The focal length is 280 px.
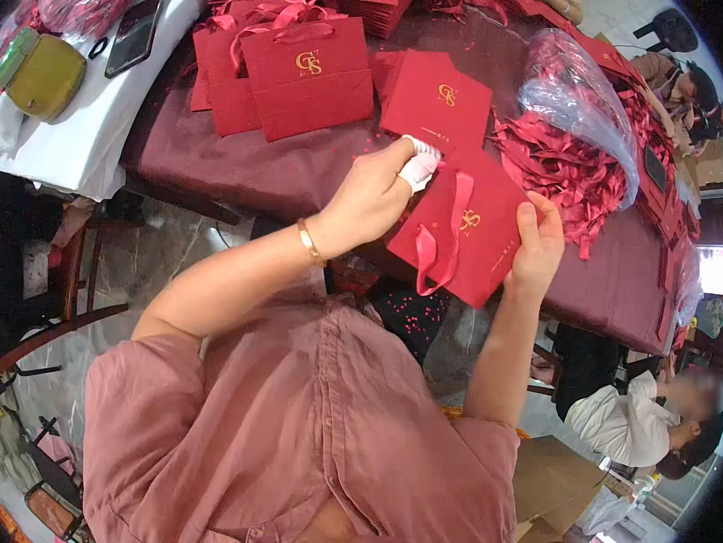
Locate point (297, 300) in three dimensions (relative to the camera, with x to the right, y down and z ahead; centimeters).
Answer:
(-10.8, 4.9, 46.2)

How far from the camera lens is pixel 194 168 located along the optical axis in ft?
0.90

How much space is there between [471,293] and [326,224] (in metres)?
0.17

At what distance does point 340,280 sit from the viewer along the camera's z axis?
610mm

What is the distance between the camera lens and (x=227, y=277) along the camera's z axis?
0.23m

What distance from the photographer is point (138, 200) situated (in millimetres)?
877

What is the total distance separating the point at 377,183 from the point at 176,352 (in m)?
0.23

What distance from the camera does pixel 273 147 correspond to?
289 millimetres

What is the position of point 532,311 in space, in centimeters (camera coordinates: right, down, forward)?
(19.4, 4.5, 26.7)

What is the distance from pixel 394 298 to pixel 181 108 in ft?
1.63

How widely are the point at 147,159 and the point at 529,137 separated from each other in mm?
560

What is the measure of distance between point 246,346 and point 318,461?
0.518 feet

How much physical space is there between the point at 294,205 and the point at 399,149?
0.14 metres

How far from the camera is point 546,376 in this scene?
100.5 centimetres

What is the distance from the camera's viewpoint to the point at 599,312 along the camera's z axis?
1.341 ft

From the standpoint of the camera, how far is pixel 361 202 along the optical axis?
0.22 metres

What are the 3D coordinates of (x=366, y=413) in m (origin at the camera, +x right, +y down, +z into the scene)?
(0.007, 0.157, 0.279)

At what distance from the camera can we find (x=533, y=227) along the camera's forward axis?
0.822 feet
